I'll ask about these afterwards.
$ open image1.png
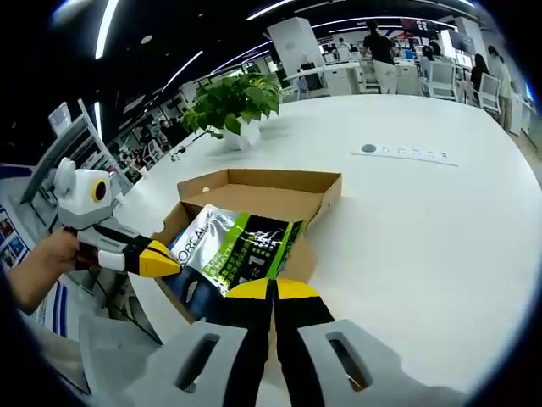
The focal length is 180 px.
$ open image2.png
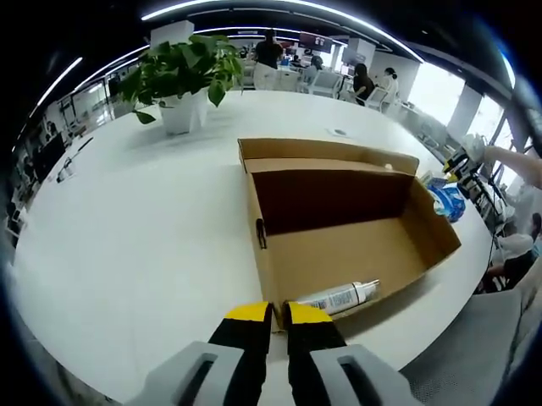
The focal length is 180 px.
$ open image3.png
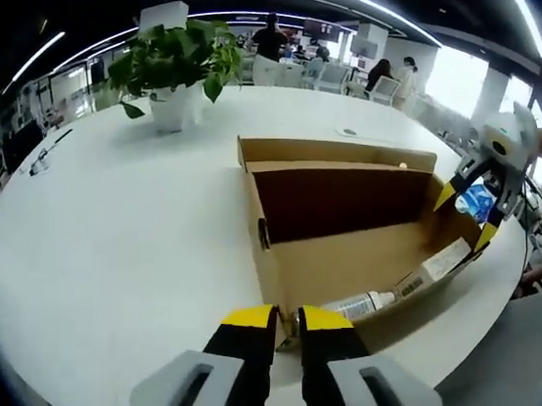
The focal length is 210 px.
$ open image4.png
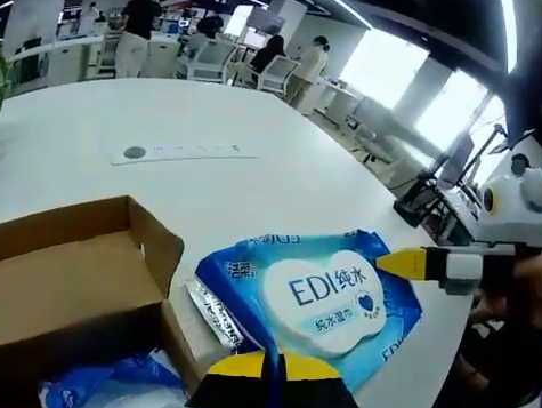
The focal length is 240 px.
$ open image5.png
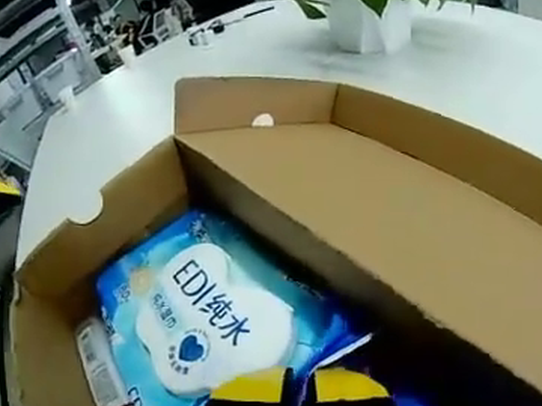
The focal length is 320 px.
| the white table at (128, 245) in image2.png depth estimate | 203 mm |
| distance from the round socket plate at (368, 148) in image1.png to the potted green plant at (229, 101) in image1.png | 447 mm |
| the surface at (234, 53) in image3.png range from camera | 407 mm |
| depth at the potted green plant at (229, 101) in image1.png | 512 mm |
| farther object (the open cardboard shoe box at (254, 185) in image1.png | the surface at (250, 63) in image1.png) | The surface at (250, 63) in image1.png |
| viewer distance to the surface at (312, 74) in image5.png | 441 mm |
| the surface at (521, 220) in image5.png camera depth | 150 mm |
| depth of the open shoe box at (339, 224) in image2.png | 270 mm |
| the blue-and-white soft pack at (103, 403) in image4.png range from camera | 86 mm |
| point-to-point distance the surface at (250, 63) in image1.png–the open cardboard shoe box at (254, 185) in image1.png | 6334 mm |
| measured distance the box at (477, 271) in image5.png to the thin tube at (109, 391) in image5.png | 198 mm |
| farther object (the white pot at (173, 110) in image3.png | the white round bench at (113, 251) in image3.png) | The white pot |
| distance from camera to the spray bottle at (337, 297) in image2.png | 172 mm |
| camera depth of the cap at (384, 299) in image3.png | 171 mm |
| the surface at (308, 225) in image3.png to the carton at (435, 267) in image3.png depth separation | 107 mm |
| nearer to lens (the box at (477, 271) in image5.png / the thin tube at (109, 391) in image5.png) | The box |
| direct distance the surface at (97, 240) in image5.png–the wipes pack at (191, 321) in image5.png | 93 mm |
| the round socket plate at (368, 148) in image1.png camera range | 390 mm |
